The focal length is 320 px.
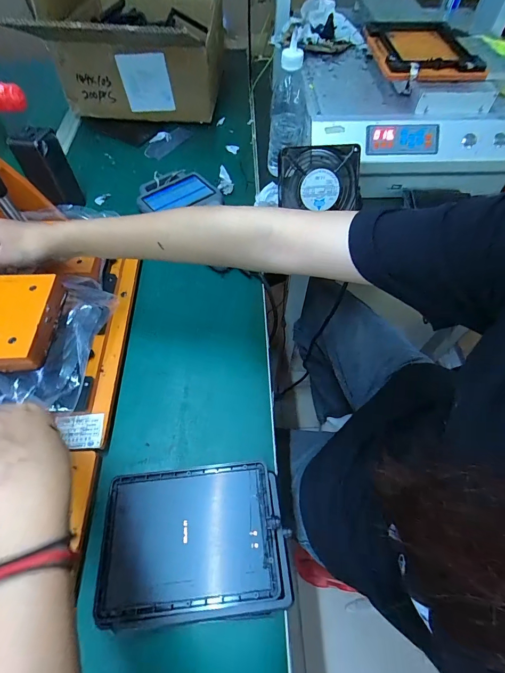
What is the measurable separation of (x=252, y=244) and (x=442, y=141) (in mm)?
411

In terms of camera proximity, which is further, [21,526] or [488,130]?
[488,130]

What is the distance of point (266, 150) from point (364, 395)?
506 mm

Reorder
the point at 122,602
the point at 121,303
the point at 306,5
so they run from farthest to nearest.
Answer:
1. the point at 306,5
2. the point at 121,303
3. the point at 122,602

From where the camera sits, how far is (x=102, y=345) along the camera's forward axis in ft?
1.387

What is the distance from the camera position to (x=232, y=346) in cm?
45.4

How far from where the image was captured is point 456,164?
520mm

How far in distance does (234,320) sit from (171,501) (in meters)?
0.246

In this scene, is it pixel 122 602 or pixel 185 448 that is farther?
pixel 185 448

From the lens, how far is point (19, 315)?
1.061 ft

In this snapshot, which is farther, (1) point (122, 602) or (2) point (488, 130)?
(2) point (488, 130)

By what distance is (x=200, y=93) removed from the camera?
67.8 centimetres

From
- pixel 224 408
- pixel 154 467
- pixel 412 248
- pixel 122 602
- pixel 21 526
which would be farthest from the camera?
pixel 224 408

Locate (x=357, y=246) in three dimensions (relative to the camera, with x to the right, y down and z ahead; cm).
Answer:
(8.6, -7.4, 26.5)

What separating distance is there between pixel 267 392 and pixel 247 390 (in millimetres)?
26

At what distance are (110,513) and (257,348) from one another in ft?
0.829

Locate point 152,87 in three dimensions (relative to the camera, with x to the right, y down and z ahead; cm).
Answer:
(-21.5, -53.6, 69.9)

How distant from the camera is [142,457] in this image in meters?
0.372

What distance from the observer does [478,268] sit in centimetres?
23.0

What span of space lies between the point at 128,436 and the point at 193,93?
2.270 ft

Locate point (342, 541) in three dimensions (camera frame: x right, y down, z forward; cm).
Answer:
(11.8, 26.9, 42.5)

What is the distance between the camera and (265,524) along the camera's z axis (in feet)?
1.048

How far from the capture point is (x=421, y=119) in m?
0.500
